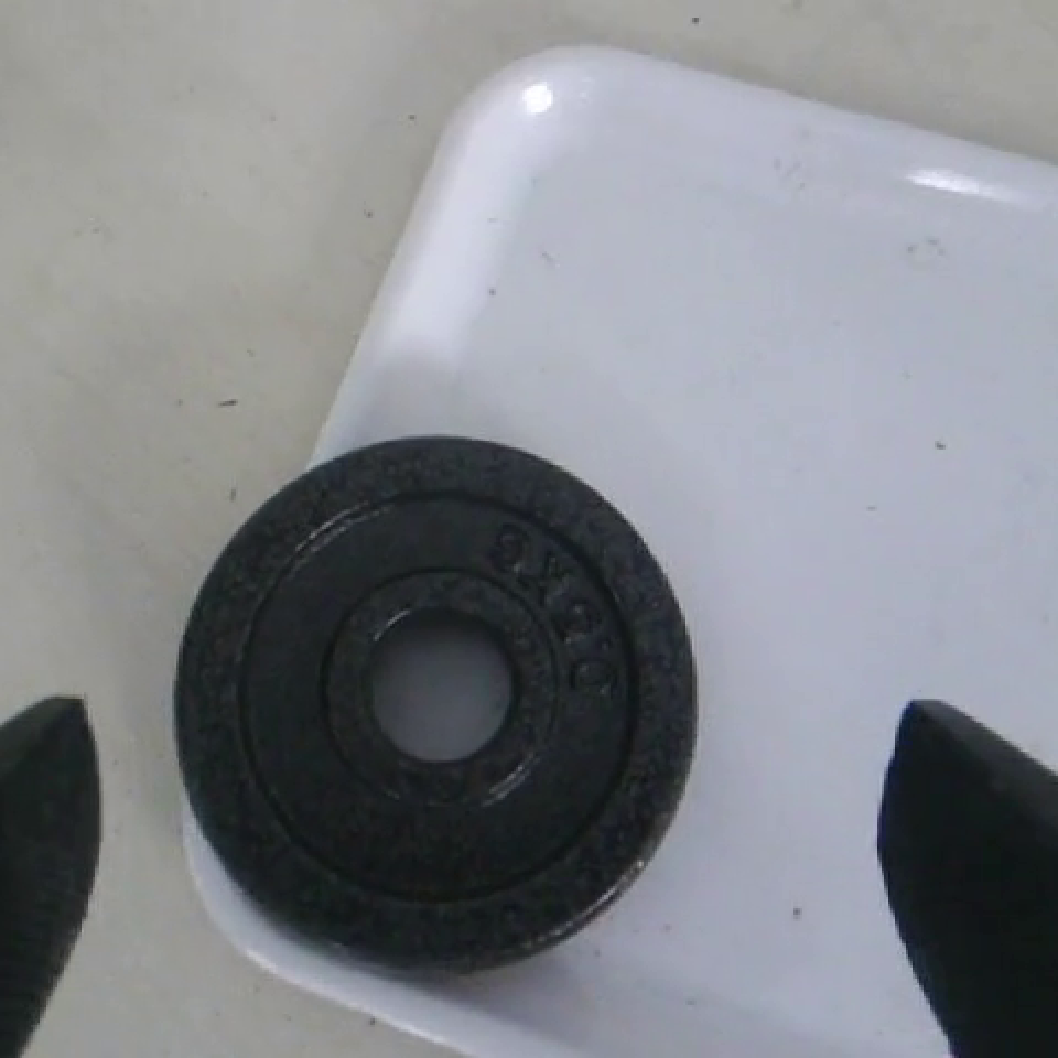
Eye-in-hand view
### width check, the black plate vs 4.7 centimeters: is it wider
(Y/N)
Y

### Depth of the black plate from the viewer? (Unit: centimetres) Round it.
19 centimeters

